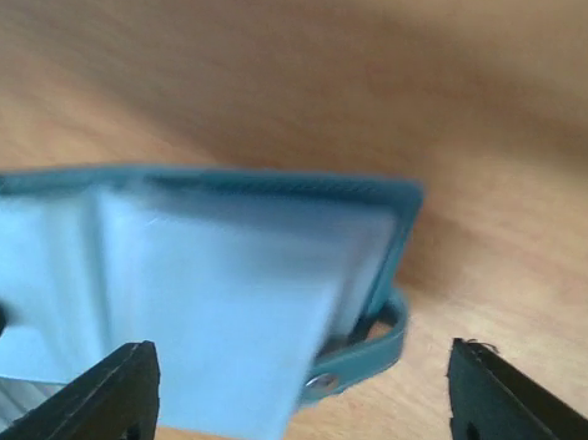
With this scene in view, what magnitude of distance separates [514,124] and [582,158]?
2.4cm

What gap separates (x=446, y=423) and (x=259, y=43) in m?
0.179

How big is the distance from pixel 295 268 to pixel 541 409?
60mm

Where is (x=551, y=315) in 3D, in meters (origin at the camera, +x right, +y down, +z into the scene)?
(0.089, 0.033, 0.169)

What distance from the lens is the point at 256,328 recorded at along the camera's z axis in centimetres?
12.5

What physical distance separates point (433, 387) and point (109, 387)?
0.149 meters

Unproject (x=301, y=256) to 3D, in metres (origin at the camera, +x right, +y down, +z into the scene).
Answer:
(0.002, 0.008, 0.113)

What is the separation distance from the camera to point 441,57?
178mm

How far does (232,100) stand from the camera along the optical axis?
9.10 inches

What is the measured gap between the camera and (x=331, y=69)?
202 millimetres

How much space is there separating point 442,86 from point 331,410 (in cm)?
14.5

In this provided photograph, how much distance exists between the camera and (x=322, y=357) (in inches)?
5.30

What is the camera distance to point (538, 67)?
0.162 m

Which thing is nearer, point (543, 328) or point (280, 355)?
point (280, 355)

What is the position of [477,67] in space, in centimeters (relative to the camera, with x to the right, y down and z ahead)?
(6.6, -5.5, 17.2)

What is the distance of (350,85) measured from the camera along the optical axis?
0.651 ft

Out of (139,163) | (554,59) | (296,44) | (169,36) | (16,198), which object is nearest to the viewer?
(16,198)

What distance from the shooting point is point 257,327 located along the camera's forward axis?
0.125m

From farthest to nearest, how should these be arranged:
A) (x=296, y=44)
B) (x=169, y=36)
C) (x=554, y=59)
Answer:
(x=169, y=36) > (x=296, y=44) > (x=554, y=59)

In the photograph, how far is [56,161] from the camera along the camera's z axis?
309 mm

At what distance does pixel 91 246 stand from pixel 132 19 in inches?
7.42

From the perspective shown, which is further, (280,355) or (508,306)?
(508,306)

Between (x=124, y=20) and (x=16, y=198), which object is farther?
(x=124, y=20)
